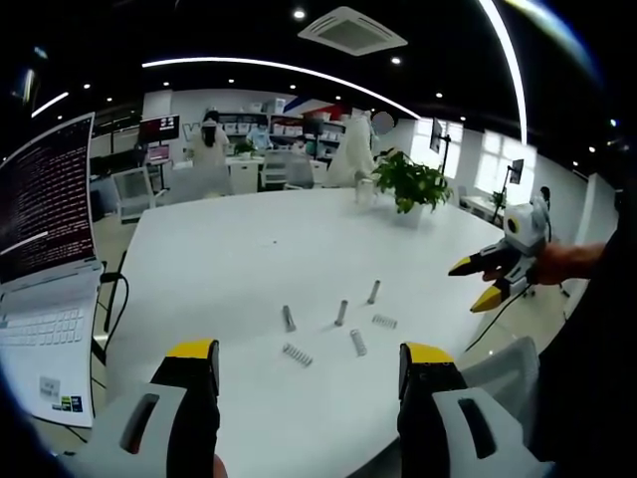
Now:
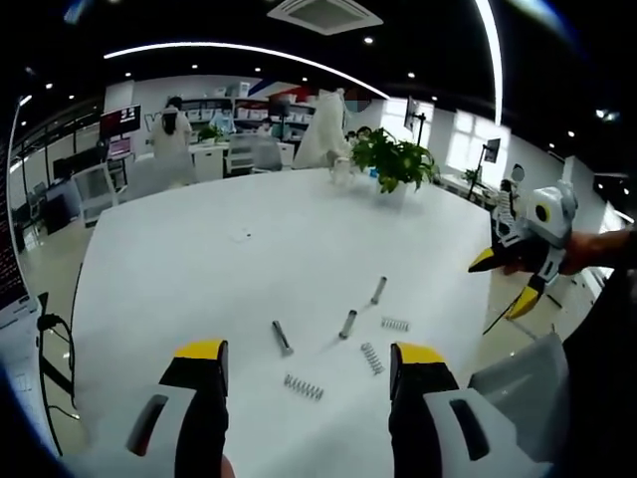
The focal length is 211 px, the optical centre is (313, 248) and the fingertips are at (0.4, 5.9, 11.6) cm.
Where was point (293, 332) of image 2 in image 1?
[298, 315]
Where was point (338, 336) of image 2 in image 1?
[334, 323]
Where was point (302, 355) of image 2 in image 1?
[302, 331]
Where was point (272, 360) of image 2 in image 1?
[277, 333]
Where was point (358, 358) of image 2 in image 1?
[348, 341]
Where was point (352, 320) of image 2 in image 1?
[344, 309]
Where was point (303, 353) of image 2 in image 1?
[303, 330]
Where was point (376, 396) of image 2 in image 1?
[357, 372]
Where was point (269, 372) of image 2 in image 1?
[274, 341]
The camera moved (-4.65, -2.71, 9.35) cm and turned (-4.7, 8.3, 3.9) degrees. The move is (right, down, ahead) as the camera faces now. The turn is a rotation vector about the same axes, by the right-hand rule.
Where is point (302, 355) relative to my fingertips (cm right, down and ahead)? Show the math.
Match in image 1: (302, 331)
Lens distortion: too large to triangulate
Estimated depth ≈ 27.4 cm
Right of the camera ≈ -1.6 cm
Down from the camera ≈ 15.2 cm
Offset = (right, down, depth) - fingertips = (-1.6, 15.2, 27.4) - (0.4, 5.9, 11.6) = (-2.0, 9.3, 15.8) cm
Would closing now pinch that exact spot? no
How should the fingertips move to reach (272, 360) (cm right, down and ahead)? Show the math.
Match in image 1: (277, 333)
Lens distortion: too large to triangulate
Estimated depth ≈ 25.9 cm
Right of the camera ≈ -5.7 cm
Down from the camera ≈ 15.5 cm
Offset = (right, down, depth) - fingertips = (-5.7, 15.5, 25.9) - (0.4, 5.9, 11.6) = (-6.1, 9.6, 14.3) cm
Would closing now pinch that exact spot? no
